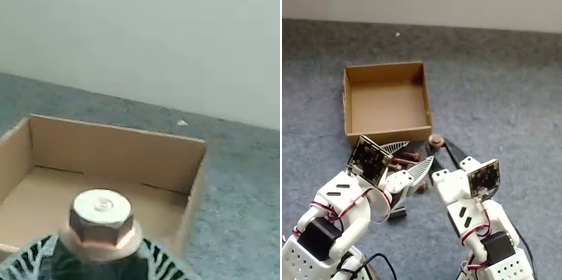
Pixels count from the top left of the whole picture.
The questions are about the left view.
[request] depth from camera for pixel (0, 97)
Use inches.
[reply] 20.9 in
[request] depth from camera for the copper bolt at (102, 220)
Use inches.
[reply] 4.0 in
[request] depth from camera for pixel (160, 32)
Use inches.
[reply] 18.5 in
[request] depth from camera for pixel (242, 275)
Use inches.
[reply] 11.2 in
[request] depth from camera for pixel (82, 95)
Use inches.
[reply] 21.1 in
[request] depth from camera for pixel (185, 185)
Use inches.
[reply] 13.7 in
